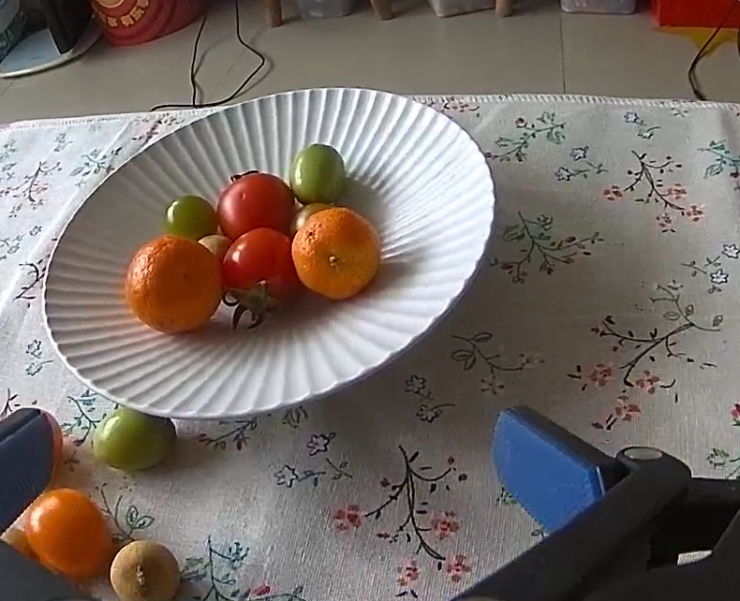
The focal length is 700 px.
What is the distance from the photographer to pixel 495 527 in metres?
0.236

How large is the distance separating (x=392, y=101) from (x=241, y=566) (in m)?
0.232

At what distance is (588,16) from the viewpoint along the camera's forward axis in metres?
1.108

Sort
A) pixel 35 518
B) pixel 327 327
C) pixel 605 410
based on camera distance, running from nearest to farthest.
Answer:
pixel 35 518 < pixel 605 410 < pixel 327 327

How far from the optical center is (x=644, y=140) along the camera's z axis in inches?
14.12

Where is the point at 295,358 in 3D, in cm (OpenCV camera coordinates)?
(-2.8, 2.2, 26.6)

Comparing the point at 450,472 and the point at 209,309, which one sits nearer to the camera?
the point at 450,472

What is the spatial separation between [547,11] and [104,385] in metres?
1.124

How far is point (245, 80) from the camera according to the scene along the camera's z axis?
113.1 cm

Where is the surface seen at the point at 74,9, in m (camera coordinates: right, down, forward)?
(-0.615, -0.616, 1.290)

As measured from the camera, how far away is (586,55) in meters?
1.029

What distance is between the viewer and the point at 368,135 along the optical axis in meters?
0.346

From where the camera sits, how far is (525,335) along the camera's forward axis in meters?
0.292

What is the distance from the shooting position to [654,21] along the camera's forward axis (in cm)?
106.5

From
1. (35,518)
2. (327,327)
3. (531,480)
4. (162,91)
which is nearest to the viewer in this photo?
(531,480)

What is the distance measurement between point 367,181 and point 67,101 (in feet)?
3.653

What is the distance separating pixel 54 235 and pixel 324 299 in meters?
0.188

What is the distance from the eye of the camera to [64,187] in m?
0.421

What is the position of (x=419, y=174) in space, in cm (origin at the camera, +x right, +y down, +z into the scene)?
(2.3, -5.8, 32.1)

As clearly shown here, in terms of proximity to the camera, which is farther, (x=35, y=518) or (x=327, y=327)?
(x=327, y=327)

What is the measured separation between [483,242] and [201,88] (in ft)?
3.290

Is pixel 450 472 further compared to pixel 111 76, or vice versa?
pixel 111 76

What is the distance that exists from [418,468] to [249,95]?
956 mm
